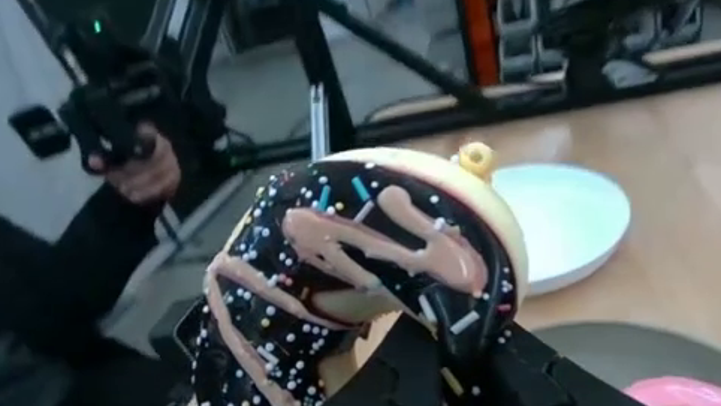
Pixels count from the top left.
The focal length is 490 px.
Say whether the spot at pixel [657, 201] is located less than 20 centimeters from the camera that shot this. Return a boolean.
False
depth of the chocolate sprinkled donut at pixel [356, 276]
Give it in cm. Digits only.
9.3
The spot at pixel [51, 313]: more than 49 centimeters from the lens or not? Return a boolean.
True
Please tell me the depth of the spot at pixel [63, 119] as seen from the camera. Give it in cm. Digits only.
63.2
depth from camera for the spot at pixel [467, 87]
Give it in cm. Digits only.
67.2
Which is farther out, the spot at pixel [326, 271] or the spot at pixel [109, 84]?
spot at pixel [109, 84]
Distance between the spot at pixel [63, 119] and the chocolate sprinkled donut at pixel [356, 276] please
Give it in cm. Digits only.
66.0
Find the distance between the spot at pixel [611, 205] and the camera. Give it in cm. Digits only.
38.6
